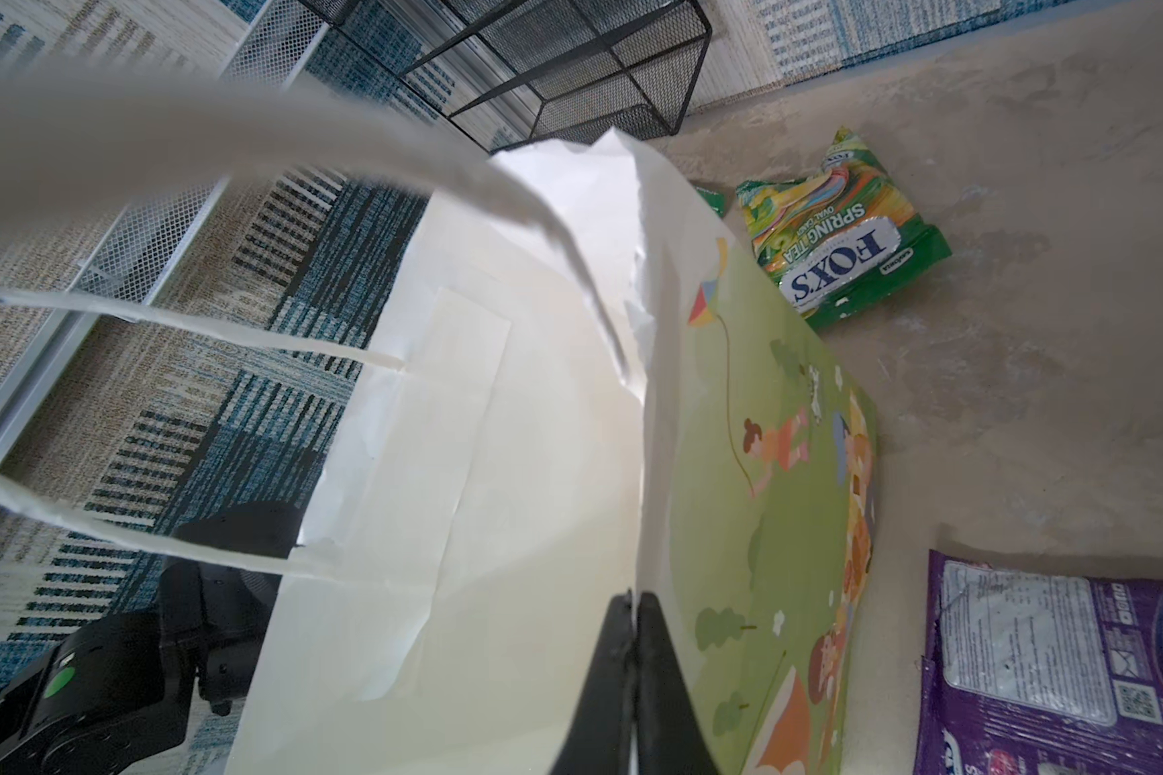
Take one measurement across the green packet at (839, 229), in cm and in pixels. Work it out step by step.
Physical span ≈ 10.8 cm
Endpoints: (810, 177), (878, 300)
Span in the image = √((878 - 810)² + (300 - 177)²) = 141 px
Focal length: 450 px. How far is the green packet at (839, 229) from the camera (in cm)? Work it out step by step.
Depth = focal length · physical span / span in the image = 450 · 10.8 / 141 = 34.5 cm
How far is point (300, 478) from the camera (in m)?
0.639
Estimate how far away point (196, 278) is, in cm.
53.6
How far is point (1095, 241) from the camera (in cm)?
27.6
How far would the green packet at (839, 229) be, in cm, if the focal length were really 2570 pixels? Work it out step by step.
Depth = focal length · physical span / span in the image = 2570 · 10.8 / 141 = 196.9 cm
